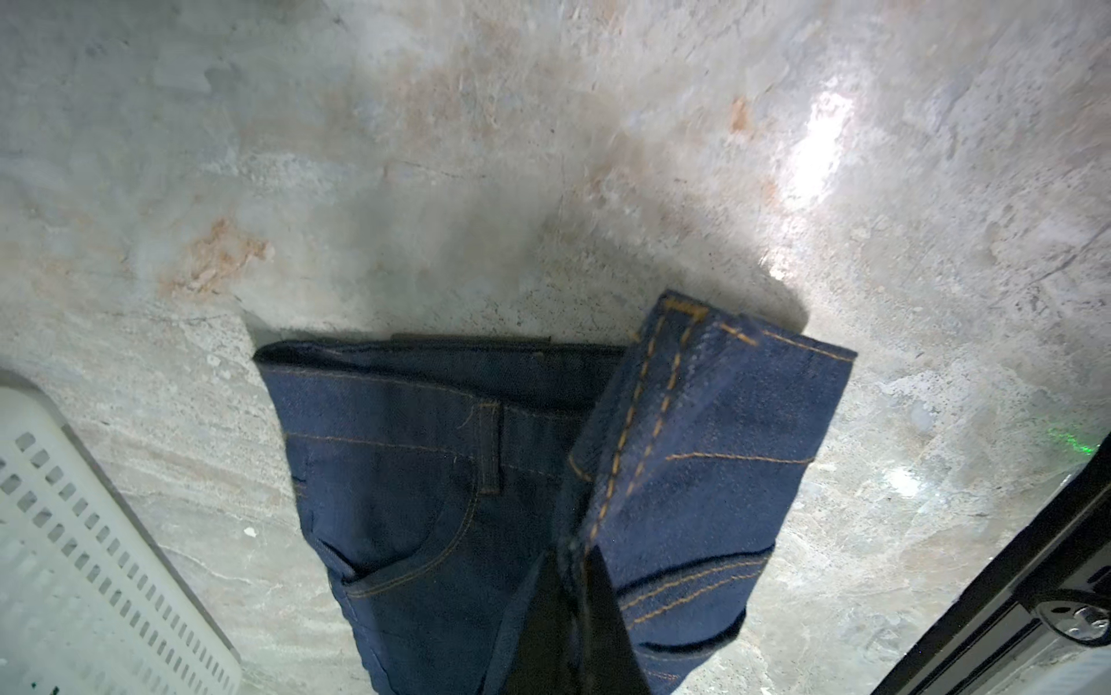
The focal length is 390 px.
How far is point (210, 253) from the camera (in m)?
0.15
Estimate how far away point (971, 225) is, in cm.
14.0
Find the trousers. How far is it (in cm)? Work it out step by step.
Position in the image: (476, 457)
Endpoints: (306, 539), (801, 476)
Size in pixels = √((801 − 306)² + (539 − 476)²) = 499 px
Physical size ≈ 25.7 cm
Distance = focal length × physical size / size in pixels = 390 × 25.7 / 499 = 20.1 cm
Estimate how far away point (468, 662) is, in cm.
24.2
